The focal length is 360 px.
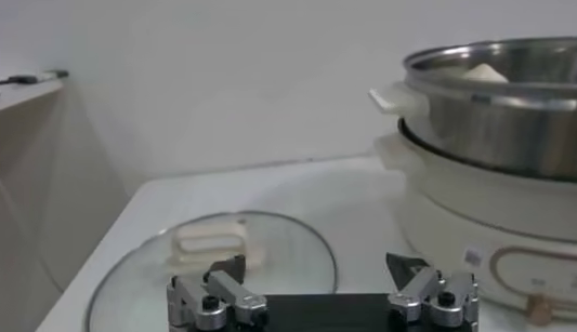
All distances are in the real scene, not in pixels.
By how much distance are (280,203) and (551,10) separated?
58.5 cm

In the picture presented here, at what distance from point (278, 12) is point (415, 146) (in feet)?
1.24

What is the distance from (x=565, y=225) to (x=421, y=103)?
0.15 m

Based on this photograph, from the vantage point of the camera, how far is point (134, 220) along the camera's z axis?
0.57 metres

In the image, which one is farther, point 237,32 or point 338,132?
point 338,132

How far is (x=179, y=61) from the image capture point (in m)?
0.63

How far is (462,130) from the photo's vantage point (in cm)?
30.0

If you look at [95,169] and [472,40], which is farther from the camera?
[95,169]

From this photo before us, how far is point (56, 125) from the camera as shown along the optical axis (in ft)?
2.20

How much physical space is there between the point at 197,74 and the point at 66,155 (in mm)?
306

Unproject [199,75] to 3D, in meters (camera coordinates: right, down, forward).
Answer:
(-0.158, -0.162, 0.644)

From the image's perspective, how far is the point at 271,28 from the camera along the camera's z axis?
0.62 m

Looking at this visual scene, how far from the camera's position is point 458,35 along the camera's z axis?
2.067ft

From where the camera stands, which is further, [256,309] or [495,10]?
[495,10]

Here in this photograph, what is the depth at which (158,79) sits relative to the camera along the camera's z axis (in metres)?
0.65

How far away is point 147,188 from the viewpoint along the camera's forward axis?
67.8 cm

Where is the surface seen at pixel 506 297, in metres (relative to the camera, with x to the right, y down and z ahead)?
(0.205, 0.124, 0.321)

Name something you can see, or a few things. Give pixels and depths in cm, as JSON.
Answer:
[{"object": "steamer", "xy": [523, 116], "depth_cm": 25.9}]
